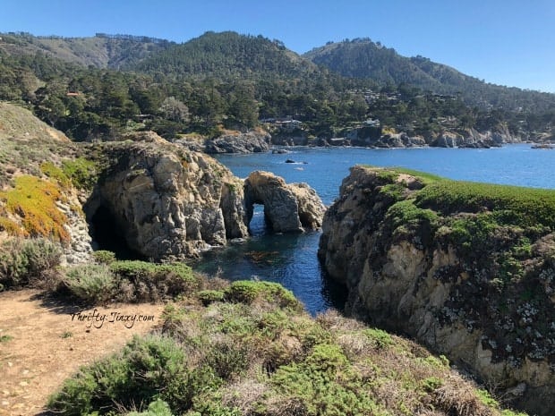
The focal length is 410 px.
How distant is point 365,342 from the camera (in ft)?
33.1

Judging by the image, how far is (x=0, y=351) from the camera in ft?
30.2

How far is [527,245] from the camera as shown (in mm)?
16531

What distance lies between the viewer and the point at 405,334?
18.6 metres

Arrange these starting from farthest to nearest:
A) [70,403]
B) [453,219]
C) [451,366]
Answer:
1. [453,219]
2. [451,366]
3. [70,403]

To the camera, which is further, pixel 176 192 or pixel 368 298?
pixel 176 192

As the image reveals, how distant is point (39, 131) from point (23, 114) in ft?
25.3

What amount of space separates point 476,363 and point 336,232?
713 inches

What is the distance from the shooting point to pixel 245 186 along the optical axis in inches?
1938

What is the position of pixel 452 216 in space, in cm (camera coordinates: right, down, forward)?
(859, 44, 2008)

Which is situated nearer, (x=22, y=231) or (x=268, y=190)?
(x=22, y=231)

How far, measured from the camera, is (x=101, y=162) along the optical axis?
124 ft

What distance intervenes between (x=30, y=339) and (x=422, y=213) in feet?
59.2

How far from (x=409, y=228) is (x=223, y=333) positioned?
1442 cm

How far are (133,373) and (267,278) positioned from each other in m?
24.9

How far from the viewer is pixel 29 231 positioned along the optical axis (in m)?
24.1

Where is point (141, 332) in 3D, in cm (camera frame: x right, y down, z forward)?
(-352, 323, 1060)

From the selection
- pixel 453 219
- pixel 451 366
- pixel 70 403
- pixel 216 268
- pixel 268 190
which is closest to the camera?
pixel 70 403

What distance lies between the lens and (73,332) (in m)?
10.3

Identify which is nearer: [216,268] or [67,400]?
[67,400]

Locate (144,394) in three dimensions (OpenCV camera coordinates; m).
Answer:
(-2.35, 3.29, 7.22)

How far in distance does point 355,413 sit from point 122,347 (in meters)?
4.81

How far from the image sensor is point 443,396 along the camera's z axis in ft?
26.8
